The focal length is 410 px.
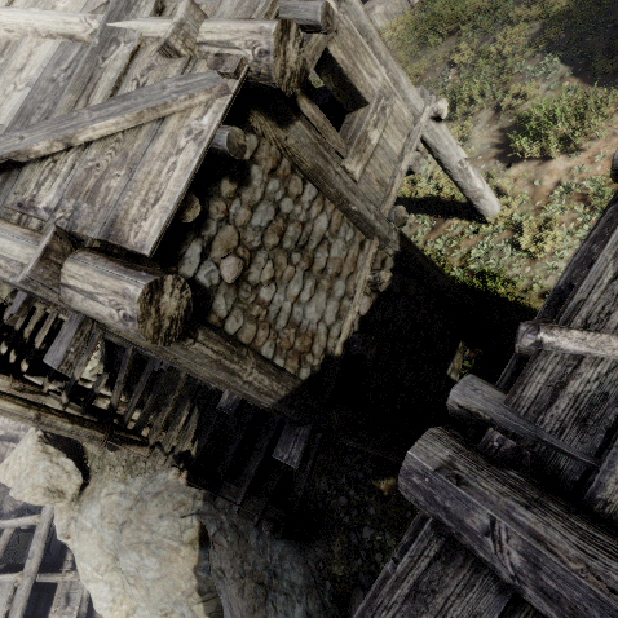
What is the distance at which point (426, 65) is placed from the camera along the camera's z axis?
12.4m

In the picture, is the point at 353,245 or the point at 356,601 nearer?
the point at 353,245

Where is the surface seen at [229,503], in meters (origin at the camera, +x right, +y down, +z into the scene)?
(-1.70, 4.16, 8.63)

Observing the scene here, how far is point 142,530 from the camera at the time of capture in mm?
11663

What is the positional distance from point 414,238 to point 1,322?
10178 mm

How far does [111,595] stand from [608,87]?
62.8 feet

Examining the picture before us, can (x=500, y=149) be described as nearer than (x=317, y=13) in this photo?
No

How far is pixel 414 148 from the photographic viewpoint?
20.8ft

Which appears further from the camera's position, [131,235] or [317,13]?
[317,13]

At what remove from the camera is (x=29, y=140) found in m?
3.95

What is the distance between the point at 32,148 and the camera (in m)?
3.88

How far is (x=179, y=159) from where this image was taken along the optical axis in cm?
358

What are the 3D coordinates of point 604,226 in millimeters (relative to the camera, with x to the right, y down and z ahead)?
(1603, -441, 2286)

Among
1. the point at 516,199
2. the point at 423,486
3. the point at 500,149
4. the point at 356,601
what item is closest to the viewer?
the point at 423,486

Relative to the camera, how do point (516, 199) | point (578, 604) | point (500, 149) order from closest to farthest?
1. point (578, 604)
2. point (516, 199)
3. point (500, 149)

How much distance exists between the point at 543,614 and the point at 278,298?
152 inches

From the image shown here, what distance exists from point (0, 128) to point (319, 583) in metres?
8.48

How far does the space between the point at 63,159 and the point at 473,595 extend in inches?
179

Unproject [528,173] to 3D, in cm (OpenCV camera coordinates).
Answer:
(441, -270, 851)

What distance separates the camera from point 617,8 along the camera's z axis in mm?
8893

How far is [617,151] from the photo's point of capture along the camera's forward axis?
2.18 m

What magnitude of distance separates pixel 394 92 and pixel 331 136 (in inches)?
61.8

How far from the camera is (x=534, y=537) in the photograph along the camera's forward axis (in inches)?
54.0
